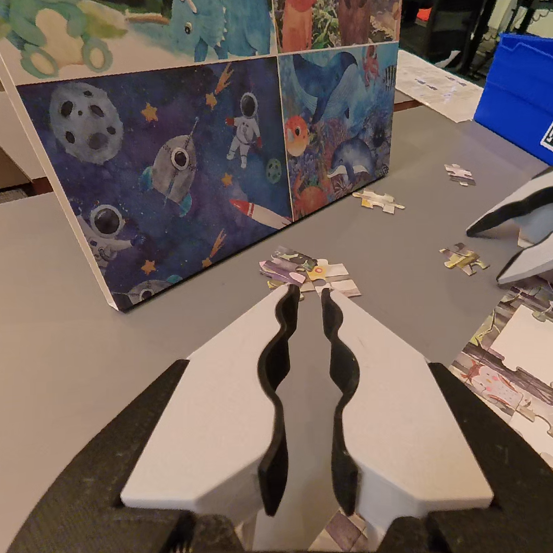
**camera to the spot at (527, 101) distance pls
Use centimeters. Reply in plain English.**
Approximately 49.9 centimeters.

**Okay, how far behind the spot at (445, 484) does the spot at (85, 174) sit (centimeters)? Reply in plain English.**
Roughly 13.4 centimeters farther from the camera.

**The spot at (498, 6) is how far from the camera (centimeters)? Reply in plain English.**
It's 450.5 centimeters away.

**Not the pixel distance, the real one: how far is the spot at (498, 6) from the spot at (75, 203) (centimeters)? Reply in plain English.**
Best guess: 589.1 centimeters.

**The spot at (103, 39) or the spot at (162, 407), which one's closer? Reply in plain English.**
Should be the spot at (162, 407).

**Guess how far the spot at (75, 203) is from the lens. Use centimeters. Reply in plain English.**
Roughly 19.3 centimeters.

